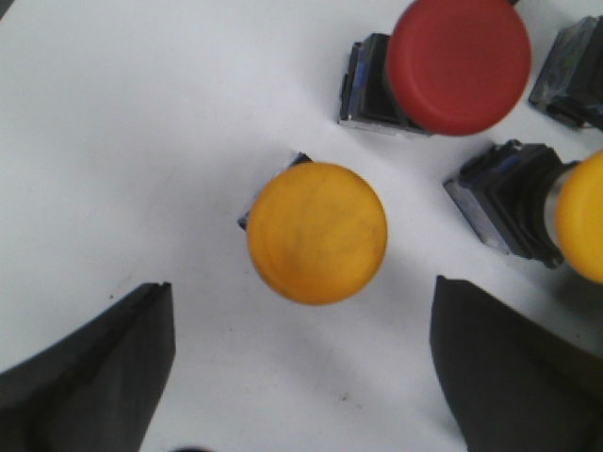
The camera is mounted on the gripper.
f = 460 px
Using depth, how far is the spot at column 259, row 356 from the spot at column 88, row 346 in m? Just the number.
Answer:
0.124
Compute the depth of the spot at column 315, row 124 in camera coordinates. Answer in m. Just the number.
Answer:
0.191
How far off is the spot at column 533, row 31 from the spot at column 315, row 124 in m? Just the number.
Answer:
0.102
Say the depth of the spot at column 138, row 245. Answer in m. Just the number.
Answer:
0.188
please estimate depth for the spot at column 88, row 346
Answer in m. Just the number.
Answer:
0.082
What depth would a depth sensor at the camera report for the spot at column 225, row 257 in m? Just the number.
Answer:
0.192
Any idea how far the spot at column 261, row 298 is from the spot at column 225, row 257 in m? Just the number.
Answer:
0.023
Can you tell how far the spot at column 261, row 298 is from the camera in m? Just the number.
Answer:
0.195
